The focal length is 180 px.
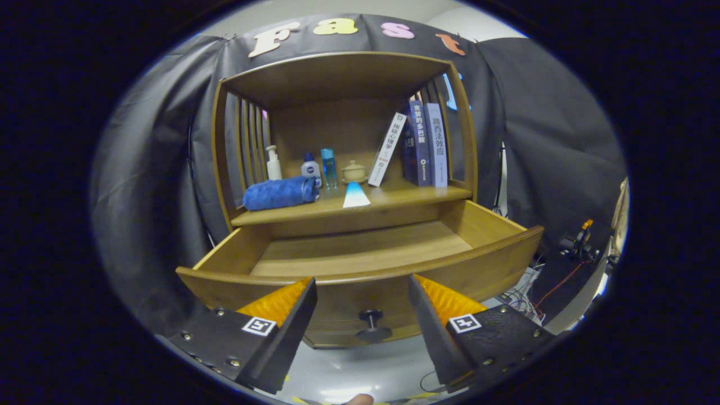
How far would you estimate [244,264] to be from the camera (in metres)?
0.31

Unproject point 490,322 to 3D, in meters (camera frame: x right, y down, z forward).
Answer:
(0.060, 0.061, 0.055)

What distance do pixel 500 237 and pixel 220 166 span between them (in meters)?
0.55

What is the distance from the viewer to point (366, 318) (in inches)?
6.14

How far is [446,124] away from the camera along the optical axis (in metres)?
0.40

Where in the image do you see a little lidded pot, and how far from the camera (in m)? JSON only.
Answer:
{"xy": [354, 171], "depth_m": 0.555}

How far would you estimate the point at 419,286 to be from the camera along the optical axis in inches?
4.67

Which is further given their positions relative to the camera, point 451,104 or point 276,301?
point 451,104

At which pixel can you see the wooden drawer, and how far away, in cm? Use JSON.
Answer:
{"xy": [360, 250], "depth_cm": 39.2}

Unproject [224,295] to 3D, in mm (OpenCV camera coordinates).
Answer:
(-166, 117, 149)

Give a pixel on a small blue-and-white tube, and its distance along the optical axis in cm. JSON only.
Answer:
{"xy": [355, 195], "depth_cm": 40.8}

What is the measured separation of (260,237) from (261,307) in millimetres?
371

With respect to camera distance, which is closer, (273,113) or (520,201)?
(273,113)

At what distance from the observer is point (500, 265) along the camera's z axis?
0.580 feet

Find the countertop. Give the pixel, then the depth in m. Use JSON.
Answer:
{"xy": [405, 197], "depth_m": 0.369}

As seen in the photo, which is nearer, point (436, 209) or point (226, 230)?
point (436, 209)

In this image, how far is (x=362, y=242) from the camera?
426 millimetres

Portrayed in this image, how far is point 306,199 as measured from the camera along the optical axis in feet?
1.25

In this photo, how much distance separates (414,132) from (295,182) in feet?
1.06

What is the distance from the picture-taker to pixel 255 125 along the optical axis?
0.43 m

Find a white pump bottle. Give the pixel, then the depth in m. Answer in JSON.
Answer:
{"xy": [273, 163], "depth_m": 0.515}

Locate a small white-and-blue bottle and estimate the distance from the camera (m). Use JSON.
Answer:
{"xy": [310, 167], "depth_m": 0.563}

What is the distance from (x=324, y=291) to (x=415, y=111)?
483 millimetres
